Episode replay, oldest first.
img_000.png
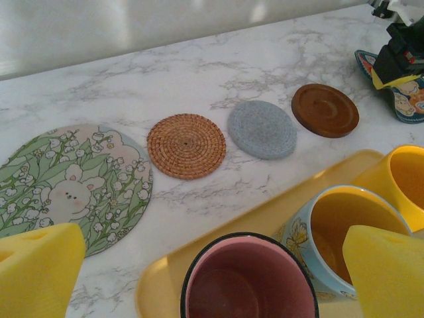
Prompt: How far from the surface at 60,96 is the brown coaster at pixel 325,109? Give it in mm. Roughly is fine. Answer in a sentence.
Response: My estimate is 409mm.

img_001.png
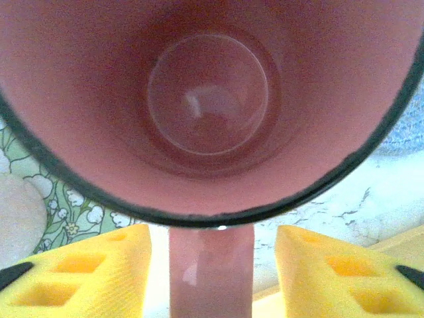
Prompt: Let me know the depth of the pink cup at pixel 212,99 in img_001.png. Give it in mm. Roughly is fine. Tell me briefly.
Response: 153mm.

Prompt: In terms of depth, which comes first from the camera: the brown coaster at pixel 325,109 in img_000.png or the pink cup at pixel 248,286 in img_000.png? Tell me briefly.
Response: Closer: the pink cup

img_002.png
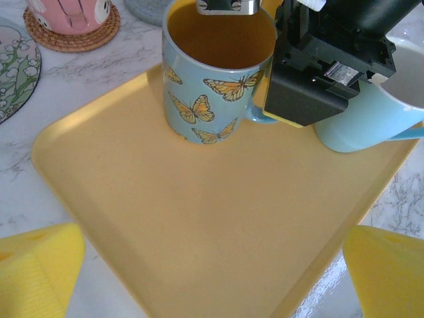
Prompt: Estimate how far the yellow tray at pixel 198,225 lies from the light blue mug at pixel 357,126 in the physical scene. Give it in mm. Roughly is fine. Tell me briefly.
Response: Straight line: 176mm.

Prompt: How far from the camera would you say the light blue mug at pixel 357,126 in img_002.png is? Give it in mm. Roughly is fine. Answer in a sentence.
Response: I'd estimate 243mm.

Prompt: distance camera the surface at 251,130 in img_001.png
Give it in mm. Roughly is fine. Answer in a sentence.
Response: The camera is 153mm from the surface at 251,130 in img_001.png.

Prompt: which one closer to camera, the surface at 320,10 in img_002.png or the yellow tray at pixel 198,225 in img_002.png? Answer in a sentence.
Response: That would be the surface at 320,10 in img_002.png.

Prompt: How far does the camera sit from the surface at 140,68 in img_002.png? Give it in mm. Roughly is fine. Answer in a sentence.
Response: It's 305mm away.

